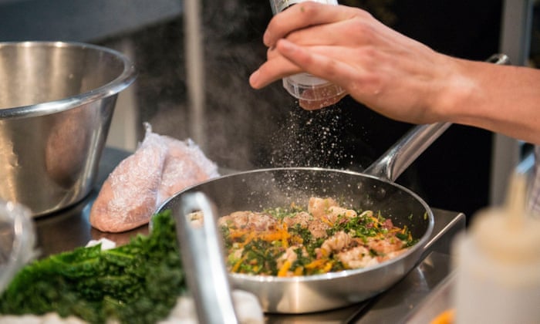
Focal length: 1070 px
**Taking depth into account, what's the distance between the raw chicken breast @ (148,181) and the surface at (322,187)? Round it.**
Roughly 0.18 m

**How far is the pan handle @ (415,142) from me, looking through this camera? Round it.**
Roughly 1.13 m

**More than 1.5 m between the camera and the raw chicken breast @ (148,181)? (Y/N)**
N

